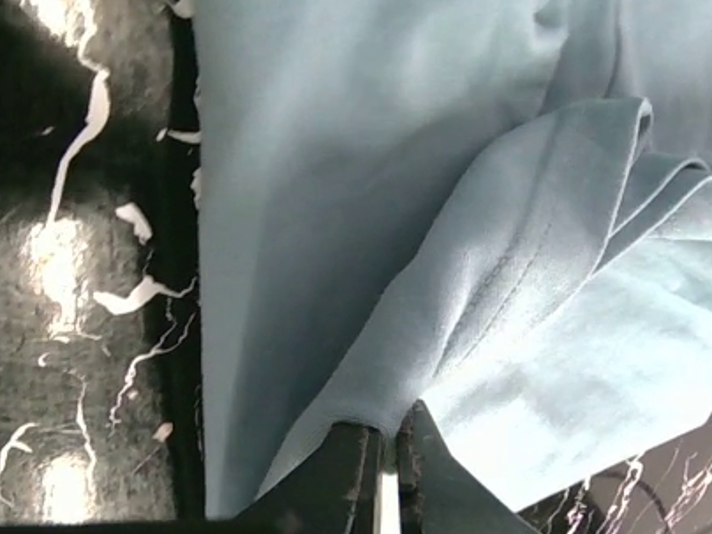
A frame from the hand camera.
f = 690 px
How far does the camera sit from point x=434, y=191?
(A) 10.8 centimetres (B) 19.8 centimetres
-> B
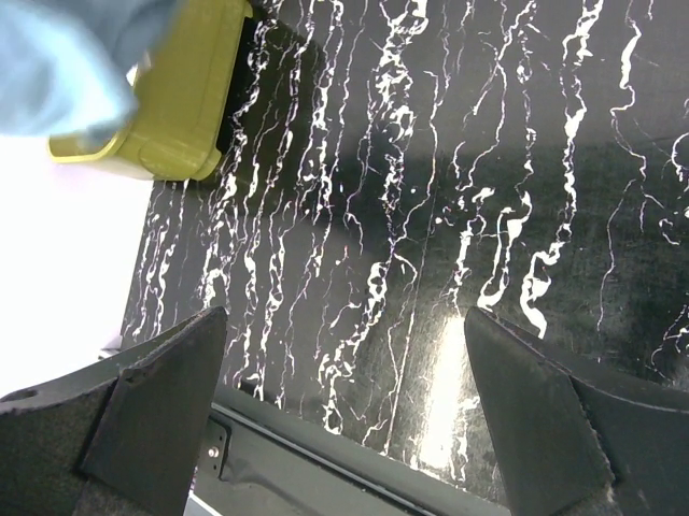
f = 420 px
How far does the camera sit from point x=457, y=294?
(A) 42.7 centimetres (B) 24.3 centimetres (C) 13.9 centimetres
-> A
